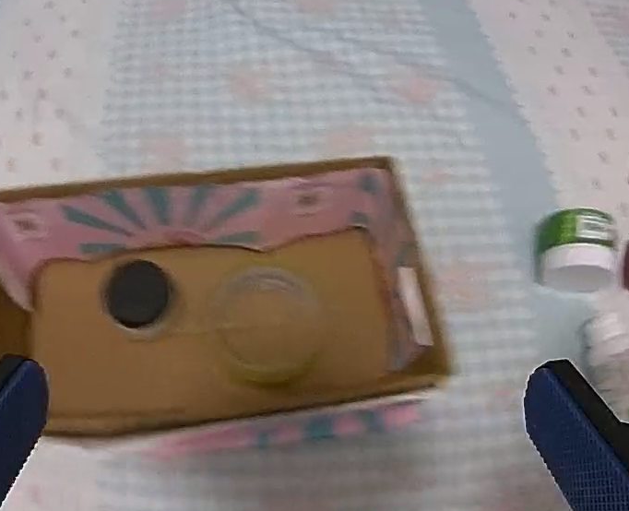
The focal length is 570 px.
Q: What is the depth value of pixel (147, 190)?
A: Roughly 372 millimeters.
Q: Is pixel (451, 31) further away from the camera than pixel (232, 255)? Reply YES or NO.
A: YES.
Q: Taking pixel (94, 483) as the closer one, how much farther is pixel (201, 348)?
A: Roughly 53 millimeters.
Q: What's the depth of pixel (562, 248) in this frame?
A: Roughly 424 millimeters.
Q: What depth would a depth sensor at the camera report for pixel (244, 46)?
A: Roughly 550 millimeters.
